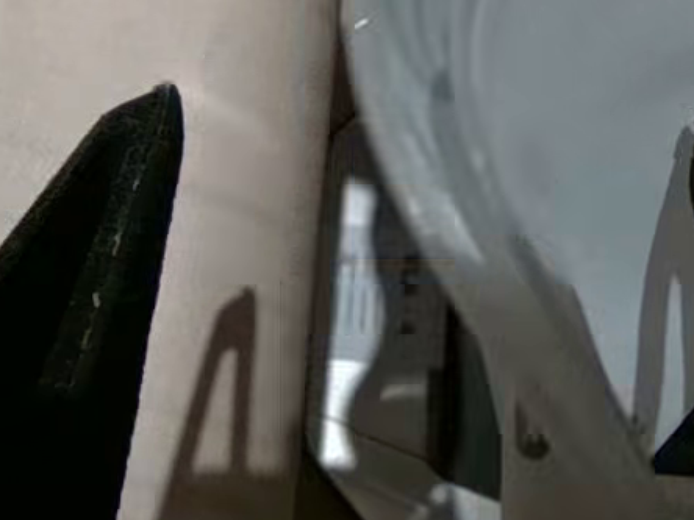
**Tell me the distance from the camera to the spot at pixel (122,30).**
25.5 centimeters

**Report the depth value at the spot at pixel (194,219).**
24.9 centimeters

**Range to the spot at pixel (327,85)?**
27.3 centimeters

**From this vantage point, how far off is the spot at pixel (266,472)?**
25.0 centimeters

